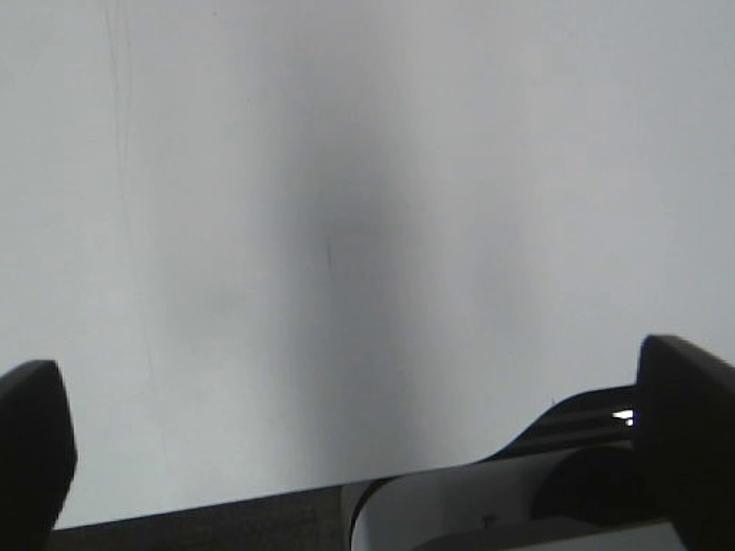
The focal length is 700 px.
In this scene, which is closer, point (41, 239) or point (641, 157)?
point (41, 239)

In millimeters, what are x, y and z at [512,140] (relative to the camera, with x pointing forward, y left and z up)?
(323, -67, 63)

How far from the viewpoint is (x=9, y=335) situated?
0.981 feet

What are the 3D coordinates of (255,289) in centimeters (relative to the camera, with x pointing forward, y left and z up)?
(31.1, 5.0, -0.6)

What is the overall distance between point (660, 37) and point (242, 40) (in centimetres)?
19.5

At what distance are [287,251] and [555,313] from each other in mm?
126

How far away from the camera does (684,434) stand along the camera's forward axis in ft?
0.358

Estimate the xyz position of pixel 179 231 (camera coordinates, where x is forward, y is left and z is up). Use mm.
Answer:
(306, 82, 19)

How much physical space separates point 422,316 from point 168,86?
153 mm

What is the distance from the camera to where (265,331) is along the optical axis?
0.311m

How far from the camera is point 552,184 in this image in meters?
0.326

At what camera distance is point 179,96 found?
304 millimetres

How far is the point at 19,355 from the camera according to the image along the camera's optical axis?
0.300 meters

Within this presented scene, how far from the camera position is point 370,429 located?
12.52 inches

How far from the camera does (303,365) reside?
0.314 m

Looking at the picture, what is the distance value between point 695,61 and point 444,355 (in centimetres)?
18.3

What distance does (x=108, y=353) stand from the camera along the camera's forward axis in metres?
0.304

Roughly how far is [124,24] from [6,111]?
6.2cm

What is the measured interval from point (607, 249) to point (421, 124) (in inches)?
4.12
